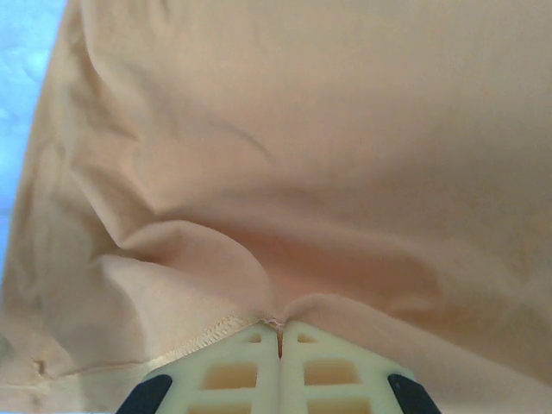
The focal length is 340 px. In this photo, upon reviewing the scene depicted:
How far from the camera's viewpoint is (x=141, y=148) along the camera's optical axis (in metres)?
0.26

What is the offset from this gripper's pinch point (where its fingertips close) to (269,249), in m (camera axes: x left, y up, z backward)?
(0.005, 0.008, -0.143)

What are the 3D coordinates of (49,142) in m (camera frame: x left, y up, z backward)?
(0.190, 0.057, -0.281)

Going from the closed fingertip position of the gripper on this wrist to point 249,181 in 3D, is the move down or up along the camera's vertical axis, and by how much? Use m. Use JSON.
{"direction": "up", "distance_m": 0.056}

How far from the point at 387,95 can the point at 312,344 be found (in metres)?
0.20

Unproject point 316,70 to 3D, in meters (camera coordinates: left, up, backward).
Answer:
(-0.029, 0.102, -0.245)

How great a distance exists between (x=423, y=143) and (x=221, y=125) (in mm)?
143

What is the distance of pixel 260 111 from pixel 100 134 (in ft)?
0.43

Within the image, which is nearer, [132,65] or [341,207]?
[341,207]

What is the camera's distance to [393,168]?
0.737 ft

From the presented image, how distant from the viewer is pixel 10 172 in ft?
0.94

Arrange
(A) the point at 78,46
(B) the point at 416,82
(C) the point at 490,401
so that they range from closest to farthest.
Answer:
(C) the point at 490,401
(B) the point at 416,82
(A) the point at 78,46

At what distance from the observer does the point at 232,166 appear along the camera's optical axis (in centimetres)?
24.5

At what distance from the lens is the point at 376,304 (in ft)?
0.72

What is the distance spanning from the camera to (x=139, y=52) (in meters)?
0.28

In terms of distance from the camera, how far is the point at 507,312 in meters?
0.20

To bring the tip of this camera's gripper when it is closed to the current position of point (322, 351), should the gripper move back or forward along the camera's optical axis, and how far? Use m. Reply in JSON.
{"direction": "back", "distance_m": 0.019}

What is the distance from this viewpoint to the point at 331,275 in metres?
0.23

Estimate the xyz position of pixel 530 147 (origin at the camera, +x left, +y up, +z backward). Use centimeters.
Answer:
(-15.8, 3.9, -20.9)

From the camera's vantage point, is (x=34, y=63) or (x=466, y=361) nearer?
(x=466, y=361)

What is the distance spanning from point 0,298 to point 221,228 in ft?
0.61

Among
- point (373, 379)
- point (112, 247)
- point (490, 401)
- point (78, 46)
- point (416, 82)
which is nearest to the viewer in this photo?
point (373, 379)

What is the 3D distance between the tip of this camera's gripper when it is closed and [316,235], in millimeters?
139

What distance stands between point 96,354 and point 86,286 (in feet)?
0.16

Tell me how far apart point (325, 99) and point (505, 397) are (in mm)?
214

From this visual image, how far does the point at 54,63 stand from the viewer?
0.952 ft

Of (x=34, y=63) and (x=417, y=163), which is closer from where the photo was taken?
(x=417, y=163)
